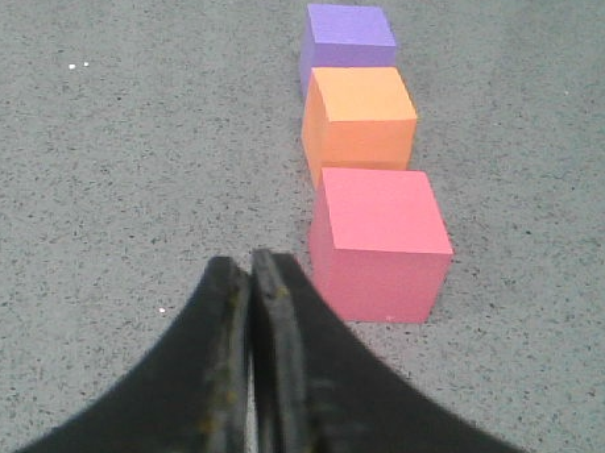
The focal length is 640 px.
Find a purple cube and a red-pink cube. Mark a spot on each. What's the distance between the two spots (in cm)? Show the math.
Purple cube: at (343, 34), depth ≈ 47.6 cm
Red-pink cube: at (381, 252), depth ≈ 31.8 cm
Difference in the image plane ≈ 13.6 cm
Depth difference = 47.6 − 31.8 = 15.8 cm
Total distance = √(difference in the image plane² + depth difference²) = √(13.6² + 15.8²) = 20.8 cm
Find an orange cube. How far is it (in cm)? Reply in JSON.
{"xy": [360, 117], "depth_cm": 39.8}
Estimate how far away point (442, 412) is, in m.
0.07
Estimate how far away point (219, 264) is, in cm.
11.6
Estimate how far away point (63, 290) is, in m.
0.36
